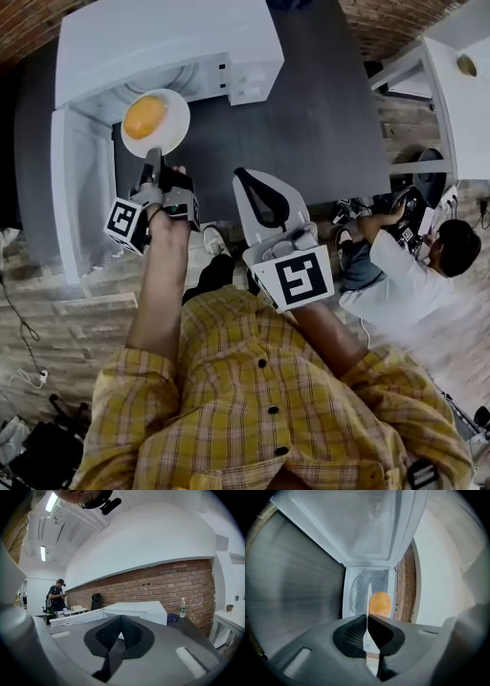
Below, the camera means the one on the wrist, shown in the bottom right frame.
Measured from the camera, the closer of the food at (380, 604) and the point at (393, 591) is the food at (380, 604).
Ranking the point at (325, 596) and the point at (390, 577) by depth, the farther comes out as the point at (390, 577).
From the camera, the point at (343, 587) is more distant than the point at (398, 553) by 4.9 inches.
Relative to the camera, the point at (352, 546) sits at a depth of 5.8 inches.
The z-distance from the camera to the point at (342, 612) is 10.5 inches.
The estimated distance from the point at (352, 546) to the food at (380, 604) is 7.0 inches.
